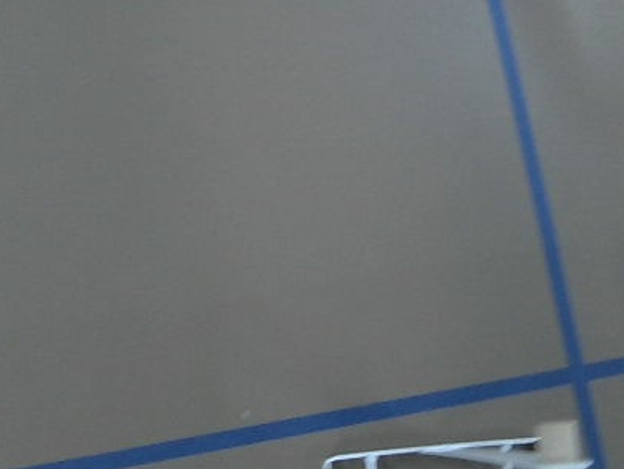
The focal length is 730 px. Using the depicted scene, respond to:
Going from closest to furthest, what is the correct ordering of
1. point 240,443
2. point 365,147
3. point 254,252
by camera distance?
point 240,443 < point 254,252 < point 365,147

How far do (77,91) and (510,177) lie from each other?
287 millimetres

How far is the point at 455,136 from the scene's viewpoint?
19.29 inches

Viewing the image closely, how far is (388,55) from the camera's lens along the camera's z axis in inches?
19.55

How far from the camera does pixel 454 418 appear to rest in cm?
43.3

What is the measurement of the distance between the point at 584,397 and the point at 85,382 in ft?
0.98

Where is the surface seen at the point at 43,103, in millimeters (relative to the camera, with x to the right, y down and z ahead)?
(-165, -80, 449)

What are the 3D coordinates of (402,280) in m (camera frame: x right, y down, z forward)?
(0.057, 0.029, 0.454)

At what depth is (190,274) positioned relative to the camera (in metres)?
0.43

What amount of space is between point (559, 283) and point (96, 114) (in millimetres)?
311

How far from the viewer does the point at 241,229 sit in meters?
0.45

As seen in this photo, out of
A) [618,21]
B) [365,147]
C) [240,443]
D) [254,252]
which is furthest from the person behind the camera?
[618,21]

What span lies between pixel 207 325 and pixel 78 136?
0.14 m

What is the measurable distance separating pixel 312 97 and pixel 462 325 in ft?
0.58

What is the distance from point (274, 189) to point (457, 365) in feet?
0.52

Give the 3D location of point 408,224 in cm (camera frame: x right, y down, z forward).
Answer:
(6.2, -0.7, 46.5)

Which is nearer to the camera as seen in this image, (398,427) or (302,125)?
(398,427)

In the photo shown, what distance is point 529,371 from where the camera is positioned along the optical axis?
45.1cm

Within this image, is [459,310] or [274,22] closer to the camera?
[459,310]

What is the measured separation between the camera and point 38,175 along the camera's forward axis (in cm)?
43.6

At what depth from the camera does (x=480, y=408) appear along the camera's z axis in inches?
17.22

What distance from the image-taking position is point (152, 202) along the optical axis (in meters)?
0.44
